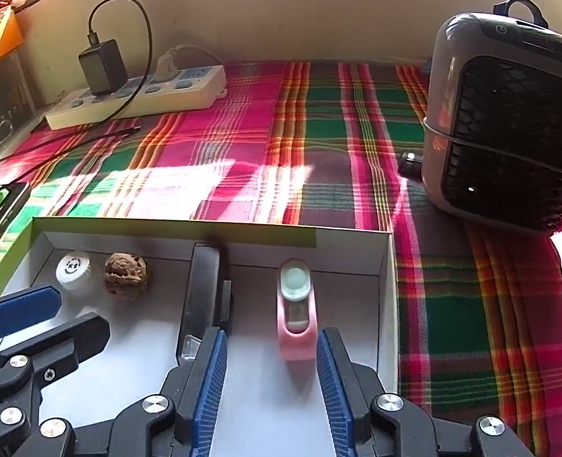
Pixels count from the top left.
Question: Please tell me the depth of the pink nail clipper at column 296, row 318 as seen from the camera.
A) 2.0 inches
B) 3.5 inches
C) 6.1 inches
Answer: C

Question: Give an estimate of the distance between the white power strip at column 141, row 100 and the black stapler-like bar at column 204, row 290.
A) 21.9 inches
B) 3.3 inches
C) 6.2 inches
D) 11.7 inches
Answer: D

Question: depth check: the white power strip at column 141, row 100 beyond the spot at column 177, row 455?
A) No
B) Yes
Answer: B

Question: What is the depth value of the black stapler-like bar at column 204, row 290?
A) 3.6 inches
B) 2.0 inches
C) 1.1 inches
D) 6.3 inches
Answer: D

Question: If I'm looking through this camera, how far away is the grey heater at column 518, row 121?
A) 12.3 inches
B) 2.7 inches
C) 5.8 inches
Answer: C

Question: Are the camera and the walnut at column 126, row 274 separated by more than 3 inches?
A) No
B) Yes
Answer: B

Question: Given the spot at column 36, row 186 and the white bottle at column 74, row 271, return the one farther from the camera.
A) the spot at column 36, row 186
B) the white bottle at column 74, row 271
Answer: A

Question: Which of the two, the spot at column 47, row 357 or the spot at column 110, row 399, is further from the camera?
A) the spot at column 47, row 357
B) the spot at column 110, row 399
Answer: B

